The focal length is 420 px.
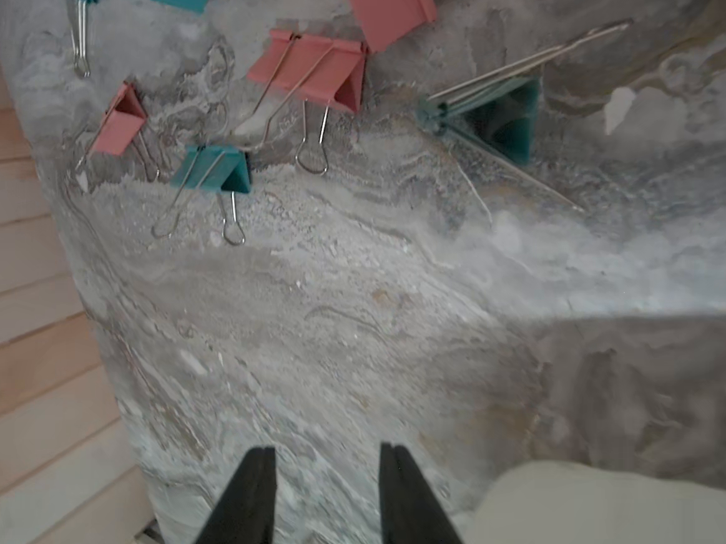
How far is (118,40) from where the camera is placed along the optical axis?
0.25 m

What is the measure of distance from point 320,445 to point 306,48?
21.0 centimetres

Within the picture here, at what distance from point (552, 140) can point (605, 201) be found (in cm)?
2.4

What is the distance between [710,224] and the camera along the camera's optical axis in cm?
12.8

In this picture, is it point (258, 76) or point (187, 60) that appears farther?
point (187, 60)

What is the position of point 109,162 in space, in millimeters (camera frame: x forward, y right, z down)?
(310, -201, -81)

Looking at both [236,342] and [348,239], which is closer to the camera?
[348,239]

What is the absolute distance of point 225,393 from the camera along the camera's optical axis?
1.030 ft

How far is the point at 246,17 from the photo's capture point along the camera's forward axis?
0.19 m

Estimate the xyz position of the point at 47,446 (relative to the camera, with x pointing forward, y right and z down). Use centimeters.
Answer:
(46.6, -35.9, 18.3)

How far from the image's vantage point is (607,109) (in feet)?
0.43

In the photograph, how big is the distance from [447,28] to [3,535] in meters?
0.60

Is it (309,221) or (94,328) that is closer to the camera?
(309,221)

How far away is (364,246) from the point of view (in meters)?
0.20

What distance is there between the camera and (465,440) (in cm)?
20.3

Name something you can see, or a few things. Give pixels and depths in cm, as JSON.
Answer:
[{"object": "pink clip", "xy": [312, 68], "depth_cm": 16.4}]

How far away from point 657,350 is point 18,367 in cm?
56.8

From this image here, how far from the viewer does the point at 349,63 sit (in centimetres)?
16.0
